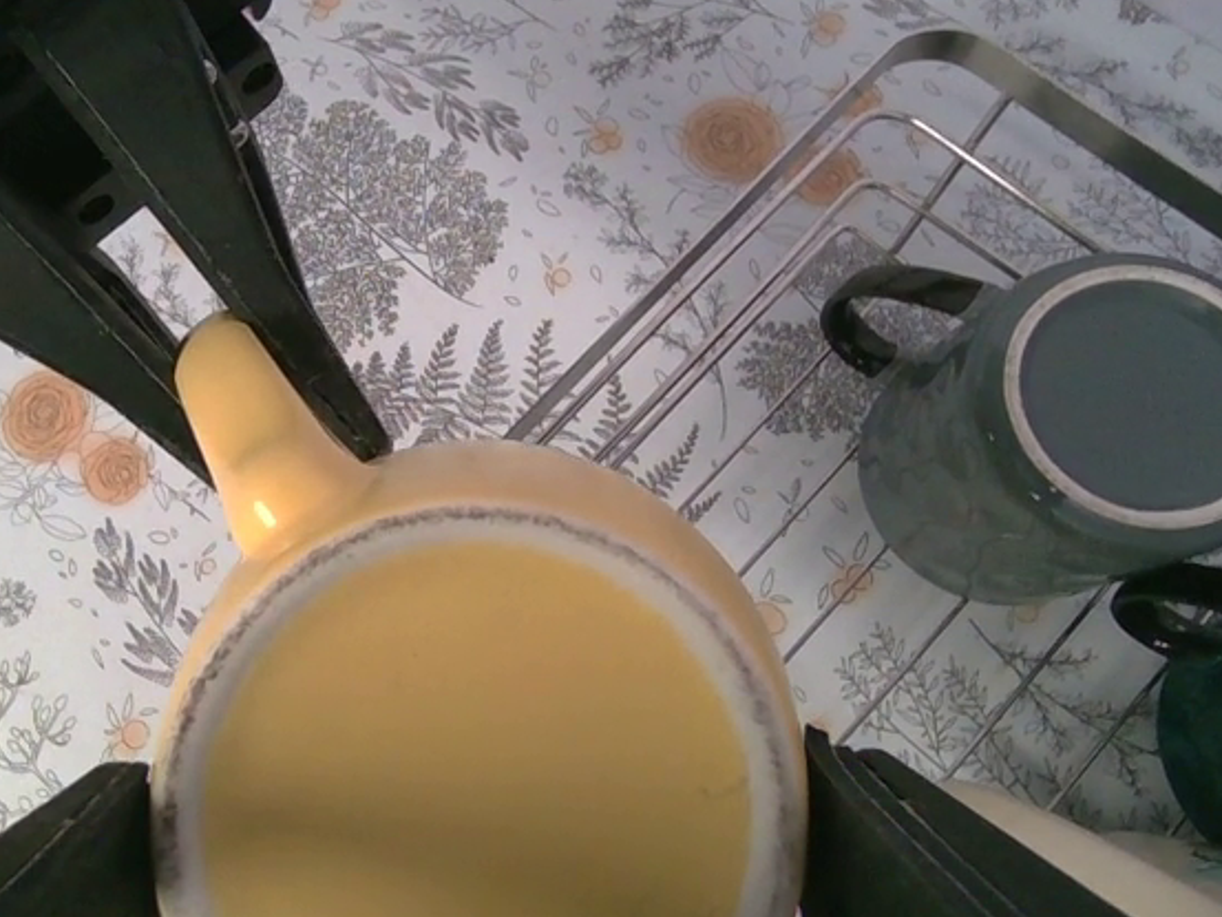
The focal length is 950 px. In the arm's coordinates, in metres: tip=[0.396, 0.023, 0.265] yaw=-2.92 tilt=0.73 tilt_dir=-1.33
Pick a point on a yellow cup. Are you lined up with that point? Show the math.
Yellow cup: at (480, 792)
Spot straight below the gripper: (493, 812)
Offset right in the image: about -0.001 m
Offset up in the image: about 0.002 m
Image right, in the arm's axes = (cos(yaw), sin(yaw)) = (cos(-2.92), sin(-2.92)) = (-0.976, -0.220)
Image up, in the arm's axes = (-sin(yaw), cos(yaw)) = (0.220, -0.976)
Move = offset right * image right + offset up * image up = -0.001 * (-0.976, -0.220) + 0.002 * (0.220, -0.976) = (0.001, -0.002) m
New position = tip + move = (0.396, 0.023) + (0.001, -0.002) = (0.397, 0.021) m
Distance to move = sqrt(0.001^2 + (-0.002)^2) = 0.002 m
Lined up (within 0.02 m)? 0.002 < 0.02, so yes
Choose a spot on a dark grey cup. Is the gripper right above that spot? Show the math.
Dark grey cup: at (1079, 449)
Spot straight below the gripper: (493, 812)
Offset right in the image: about 0.144 m
Offset up in the image: about 0.078 m
Image right, in the arm's axes = (cos(yaw), sin(yaw)) = (cos(-2.92), sin(-2.92)) = (-0.976, -0.220)
Image up, in the arm's axes = (-sin(yaw), cos(yaw)) = (0.220, -0.976)
Move = offset right * image right + offset up * image up = 0.144 * (-0.976, -0.220) + 0.078 * (0.220, -0.976) = (-0.123, -0.108) m
New position = tip + move = (0.396, 0.023) + (-0.123, -0.108) = (0.273, -0.085) m
Distance to move = sqrt((-0.123)^2 + (-0.108)^2) = 0.164 m
Lined up (within 0.02 m)? 0.164 >= 0.02, so no
